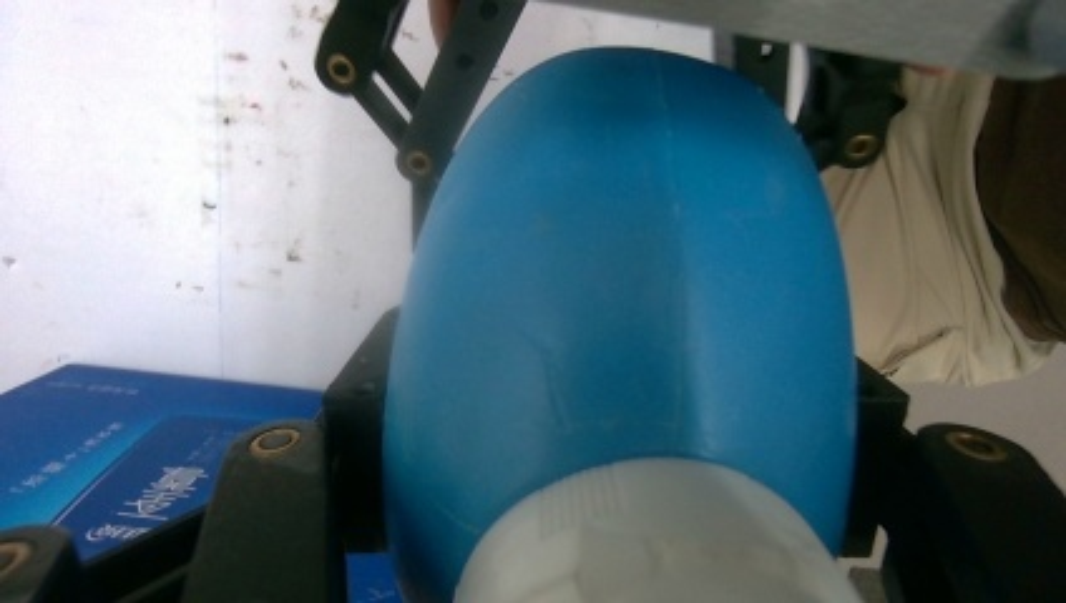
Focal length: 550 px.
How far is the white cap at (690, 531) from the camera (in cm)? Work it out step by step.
Physical size ≈ 3.2 cm
Opposite edges: (489, 531), (810, 531)
Size in pixels = 810 - 489 = 321 px
Depth = focal length * physical size / size in pixels = 550 * 3.2 / 321 = 5.5 cm
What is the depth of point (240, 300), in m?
0.309
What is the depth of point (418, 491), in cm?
7.0
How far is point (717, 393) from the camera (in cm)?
6.2
